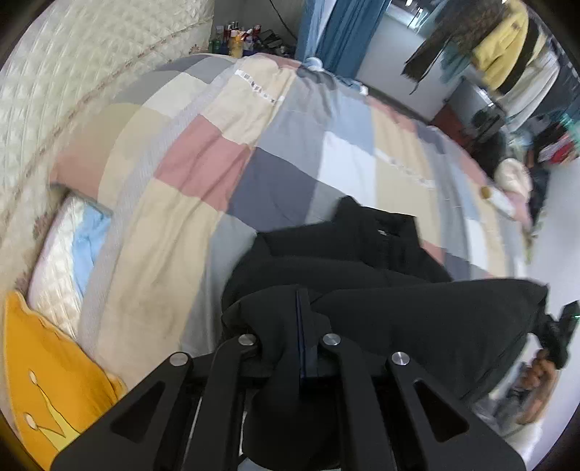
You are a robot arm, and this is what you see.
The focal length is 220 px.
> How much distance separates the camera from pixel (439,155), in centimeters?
66.3 centimeters.
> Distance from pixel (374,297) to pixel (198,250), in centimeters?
29.5 centimeters.
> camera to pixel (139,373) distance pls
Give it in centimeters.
25.9 centimeters.
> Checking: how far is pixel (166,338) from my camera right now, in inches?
11.6 inches.
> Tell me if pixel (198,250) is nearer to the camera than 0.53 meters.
Yes.
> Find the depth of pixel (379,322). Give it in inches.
5.9 inches.
